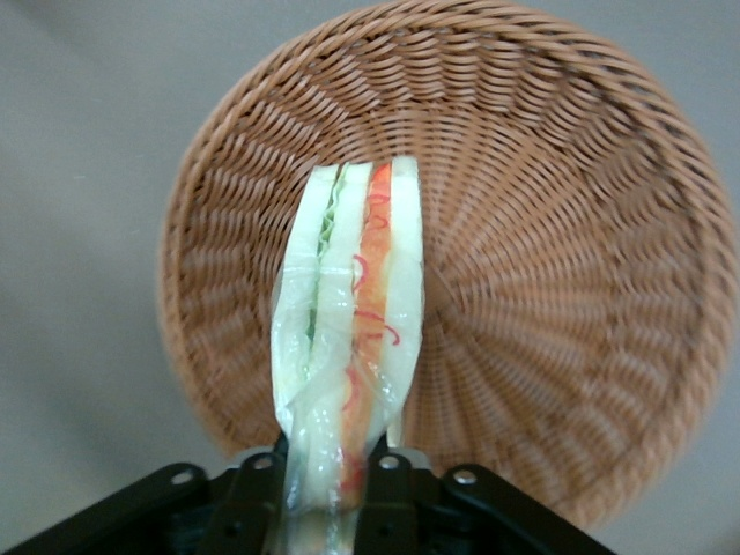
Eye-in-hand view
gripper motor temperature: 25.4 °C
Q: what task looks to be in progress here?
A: Moving a wrapped sandwich into or out of a basket.
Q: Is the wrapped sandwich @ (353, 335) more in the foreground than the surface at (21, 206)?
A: Yes
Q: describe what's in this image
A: A black gripper holds a plastic-wrapped sandwich with green and orange fillings over a round woven basket on a plain grey surface.
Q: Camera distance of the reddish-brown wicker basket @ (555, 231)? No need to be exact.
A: Approx. 26 cm
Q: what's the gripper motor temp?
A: The gripper motor is at 25.4 °C.
